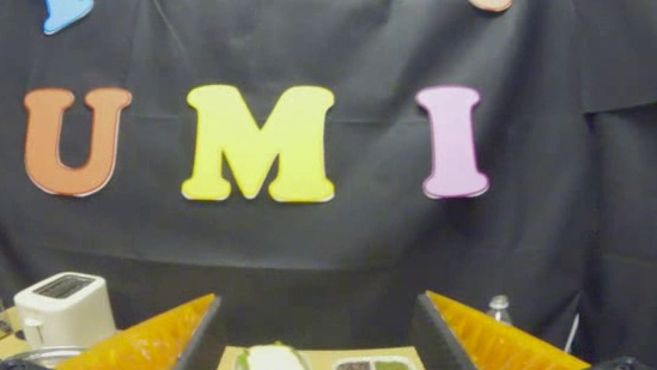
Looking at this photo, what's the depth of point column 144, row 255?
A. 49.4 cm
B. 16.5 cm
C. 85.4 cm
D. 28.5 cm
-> C
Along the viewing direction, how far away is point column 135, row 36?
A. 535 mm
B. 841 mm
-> B
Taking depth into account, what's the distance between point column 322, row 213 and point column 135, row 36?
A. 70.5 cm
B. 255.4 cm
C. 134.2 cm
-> A
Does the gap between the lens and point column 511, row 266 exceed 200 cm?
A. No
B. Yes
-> A
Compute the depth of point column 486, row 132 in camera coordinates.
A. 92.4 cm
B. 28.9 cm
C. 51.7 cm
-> A
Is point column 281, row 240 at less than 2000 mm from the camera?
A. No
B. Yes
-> B
